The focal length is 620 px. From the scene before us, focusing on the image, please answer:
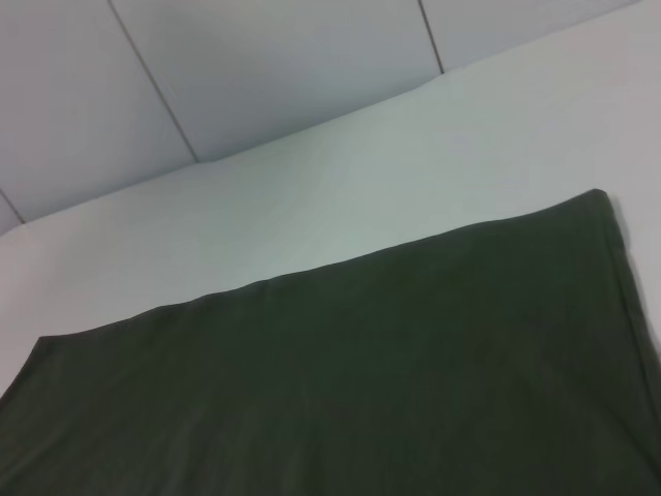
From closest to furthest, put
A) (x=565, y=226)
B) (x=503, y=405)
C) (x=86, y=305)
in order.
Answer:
(x=503, y=405) → (x=565, y=226) → (x=86, y=305)

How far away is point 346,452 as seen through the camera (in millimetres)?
339

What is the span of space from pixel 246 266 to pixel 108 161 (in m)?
0.52

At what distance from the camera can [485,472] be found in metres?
0.29

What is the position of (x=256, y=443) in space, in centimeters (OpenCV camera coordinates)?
(-4.7, 11.5, 37.4)

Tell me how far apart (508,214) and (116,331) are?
1.197 ft

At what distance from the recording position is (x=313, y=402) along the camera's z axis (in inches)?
15.17

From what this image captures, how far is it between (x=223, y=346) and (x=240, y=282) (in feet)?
0.31

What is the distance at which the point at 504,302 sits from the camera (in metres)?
0.39

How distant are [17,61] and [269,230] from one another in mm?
568

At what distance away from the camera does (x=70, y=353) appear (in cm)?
57.4

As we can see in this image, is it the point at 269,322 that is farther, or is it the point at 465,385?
the point at 269,322

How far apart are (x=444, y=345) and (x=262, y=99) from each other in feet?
1.95

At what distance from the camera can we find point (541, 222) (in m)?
0.45

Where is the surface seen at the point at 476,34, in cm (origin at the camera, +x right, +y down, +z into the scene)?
(17.7, -27.2, 79.4)

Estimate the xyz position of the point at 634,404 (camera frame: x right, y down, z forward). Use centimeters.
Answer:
(13.9, 7.2, 29.5)

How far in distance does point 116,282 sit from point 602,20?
653 mm

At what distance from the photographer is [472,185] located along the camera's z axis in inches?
21.46

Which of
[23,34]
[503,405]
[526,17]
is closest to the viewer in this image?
[503,405]

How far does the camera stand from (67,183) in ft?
3.44

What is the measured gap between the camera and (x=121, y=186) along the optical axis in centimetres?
102.3

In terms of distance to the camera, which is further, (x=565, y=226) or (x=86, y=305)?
(x=86, y=305)

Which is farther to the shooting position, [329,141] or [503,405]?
[329,141]
